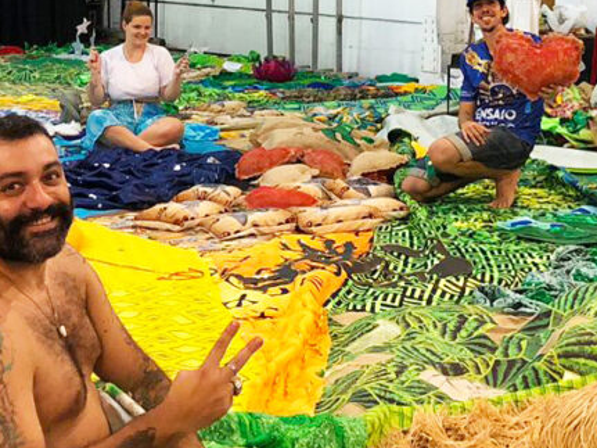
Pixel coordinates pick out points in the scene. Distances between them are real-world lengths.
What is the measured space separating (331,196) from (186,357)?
115 inches

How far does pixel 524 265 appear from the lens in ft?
20.7

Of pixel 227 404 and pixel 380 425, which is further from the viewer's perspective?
pixel 380 425

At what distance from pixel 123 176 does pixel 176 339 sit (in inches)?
124

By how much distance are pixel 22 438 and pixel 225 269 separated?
3384mm

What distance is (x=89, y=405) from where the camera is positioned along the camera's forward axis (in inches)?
126

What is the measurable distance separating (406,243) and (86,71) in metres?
9.04

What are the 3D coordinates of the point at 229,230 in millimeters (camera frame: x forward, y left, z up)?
(7030, 329, -34)

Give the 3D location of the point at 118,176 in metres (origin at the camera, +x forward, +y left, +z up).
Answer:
(8.29, 1.01, 0.26)

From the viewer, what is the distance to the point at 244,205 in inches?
301

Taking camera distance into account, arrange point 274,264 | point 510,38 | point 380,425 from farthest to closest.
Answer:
point 510,38, point 274,264, point 380,425

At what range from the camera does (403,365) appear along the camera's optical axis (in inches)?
174

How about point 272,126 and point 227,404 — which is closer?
point 227,404

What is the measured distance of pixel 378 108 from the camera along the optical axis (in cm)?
1165

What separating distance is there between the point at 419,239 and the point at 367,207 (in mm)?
515

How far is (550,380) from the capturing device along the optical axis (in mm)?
4179

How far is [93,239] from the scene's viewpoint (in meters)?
6.82

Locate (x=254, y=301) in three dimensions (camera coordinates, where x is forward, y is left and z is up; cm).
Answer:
(572, 17, -30)

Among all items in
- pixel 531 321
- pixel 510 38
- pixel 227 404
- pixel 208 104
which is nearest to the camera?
pixel 227 404

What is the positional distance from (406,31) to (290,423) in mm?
11382

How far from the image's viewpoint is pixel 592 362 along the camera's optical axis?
4214 millimetres

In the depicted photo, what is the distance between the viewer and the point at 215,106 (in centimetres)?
1224

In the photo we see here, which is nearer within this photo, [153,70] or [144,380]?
[144,380]
